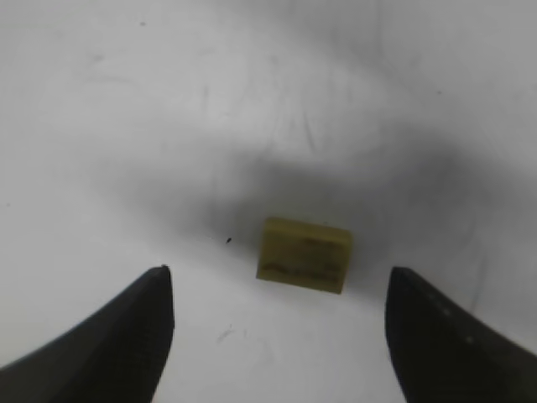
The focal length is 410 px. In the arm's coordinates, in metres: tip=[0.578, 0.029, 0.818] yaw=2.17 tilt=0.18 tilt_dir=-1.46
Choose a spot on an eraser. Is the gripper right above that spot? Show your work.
Eraser: at (304, 254)
Where the gripper would land: (289, 265)
Offset right in the picture ≈ 0.006 m
Offset up in the picture ≈ 0.005 m
Picture right, in the arm's axes = (cos(yaw), sin(yaw)) = (cos(2.17), sin(2.17)) = (-0.564, 0.826)
Picture up, in the arm's axes = (-sin(yaw), cos(yaw)) = (-0.826, -0.564)
Move = offset right × picture right + offset up × picture up = 0.006 × (-0.564, 0.826) + 0.005 × (-0.826, -0.564) = (-0.008, 0.002) m
Goal = tip + move = (0.578, 0.029) + (-0.008, 0.002) = (0.570, 0.031) m
Length of the move = √((-0.008)² + 0.002²) = 0.008 m
Lined up (within 0.02 m)? 0.008 < 0.02, so yes
